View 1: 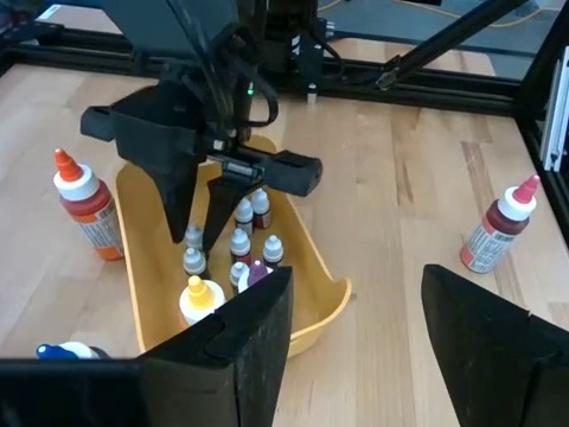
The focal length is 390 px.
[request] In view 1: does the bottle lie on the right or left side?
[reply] Right.
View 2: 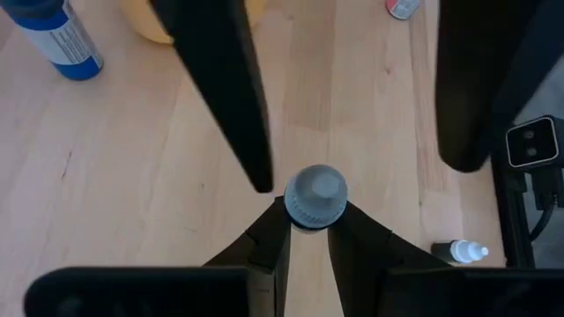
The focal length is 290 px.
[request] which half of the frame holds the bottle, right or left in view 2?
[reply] Right.
